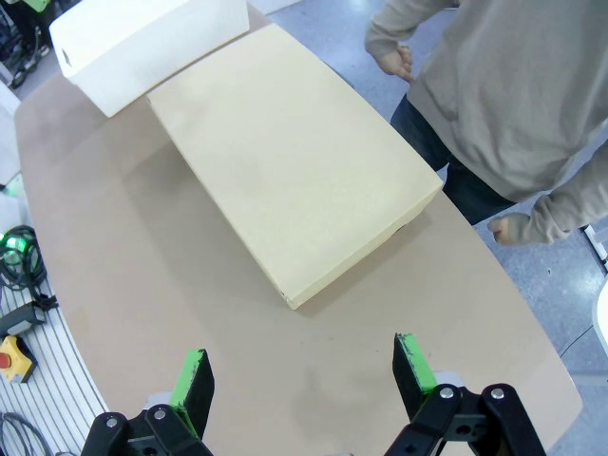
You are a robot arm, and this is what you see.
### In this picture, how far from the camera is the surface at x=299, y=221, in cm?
35.5

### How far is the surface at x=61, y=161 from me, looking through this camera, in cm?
53.8

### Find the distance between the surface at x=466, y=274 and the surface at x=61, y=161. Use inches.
28.7

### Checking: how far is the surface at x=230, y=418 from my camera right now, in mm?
409

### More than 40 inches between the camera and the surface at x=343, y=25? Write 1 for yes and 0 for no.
1

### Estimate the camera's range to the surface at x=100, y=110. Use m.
0.565

